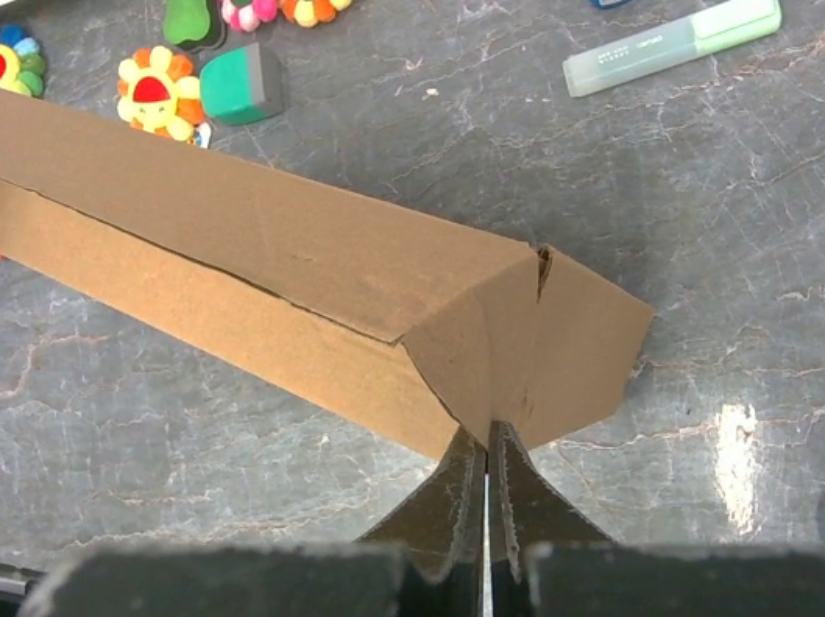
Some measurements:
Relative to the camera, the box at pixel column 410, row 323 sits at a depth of 4.9 in.
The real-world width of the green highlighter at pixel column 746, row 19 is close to 0.9 in.
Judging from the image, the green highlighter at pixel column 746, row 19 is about 4.6 in long.
